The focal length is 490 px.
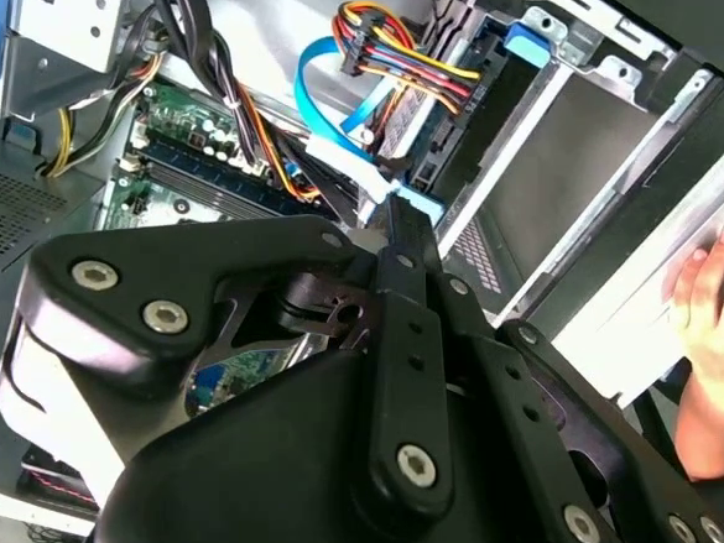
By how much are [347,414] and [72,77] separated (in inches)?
9.23

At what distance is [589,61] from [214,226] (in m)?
0.159

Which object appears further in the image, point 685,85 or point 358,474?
point 685,85

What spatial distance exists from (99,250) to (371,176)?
0.101 m

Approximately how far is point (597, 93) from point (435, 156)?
125mm

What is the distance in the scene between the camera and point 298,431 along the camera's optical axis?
0.070 metres

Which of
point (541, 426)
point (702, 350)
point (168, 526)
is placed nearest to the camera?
point (168, 526)

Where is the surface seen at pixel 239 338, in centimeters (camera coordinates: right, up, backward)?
(-2.6, -1.4, -10.4)

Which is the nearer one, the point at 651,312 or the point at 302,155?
the point at 302,155

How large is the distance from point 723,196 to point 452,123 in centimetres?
30.2

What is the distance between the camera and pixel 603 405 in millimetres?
105

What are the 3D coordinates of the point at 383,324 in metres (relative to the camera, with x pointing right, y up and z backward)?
(0.004, -0.010, -0.090)

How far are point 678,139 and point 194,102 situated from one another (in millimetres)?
282

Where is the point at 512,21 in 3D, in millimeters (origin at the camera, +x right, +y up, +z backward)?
(54, 90, -172)

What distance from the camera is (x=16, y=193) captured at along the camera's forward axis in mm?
318

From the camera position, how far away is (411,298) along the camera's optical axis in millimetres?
108

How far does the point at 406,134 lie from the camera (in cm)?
20.6

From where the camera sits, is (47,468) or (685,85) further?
(47,468)

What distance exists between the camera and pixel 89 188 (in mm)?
356

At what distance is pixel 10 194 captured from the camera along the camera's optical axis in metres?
0.314

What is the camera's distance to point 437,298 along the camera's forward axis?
0.398 feet

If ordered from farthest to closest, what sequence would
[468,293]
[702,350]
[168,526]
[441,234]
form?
[702,350] → [441,234] → [468,293] → [168,526]

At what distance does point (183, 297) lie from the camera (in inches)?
3.00
